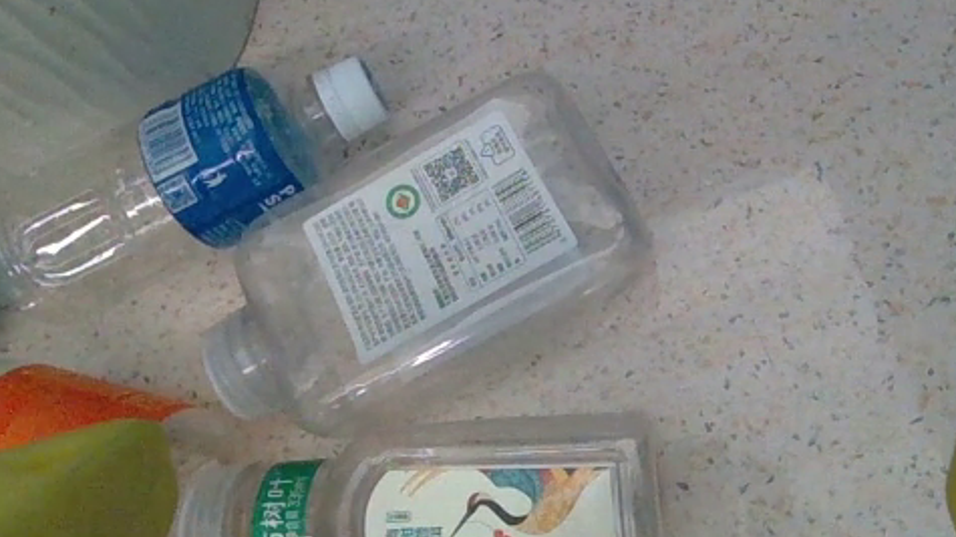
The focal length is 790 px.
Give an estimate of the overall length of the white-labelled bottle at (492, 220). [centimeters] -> Approximately 16.1 centimeters.
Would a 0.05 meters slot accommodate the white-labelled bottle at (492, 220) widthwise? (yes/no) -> No.
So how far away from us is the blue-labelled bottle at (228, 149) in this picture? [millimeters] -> Approximately 293 millimeters.
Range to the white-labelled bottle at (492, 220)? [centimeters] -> Approximately 27.6 centimeters.
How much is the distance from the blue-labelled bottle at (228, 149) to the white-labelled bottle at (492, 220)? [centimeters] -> Approximately 10.4 centimeters.
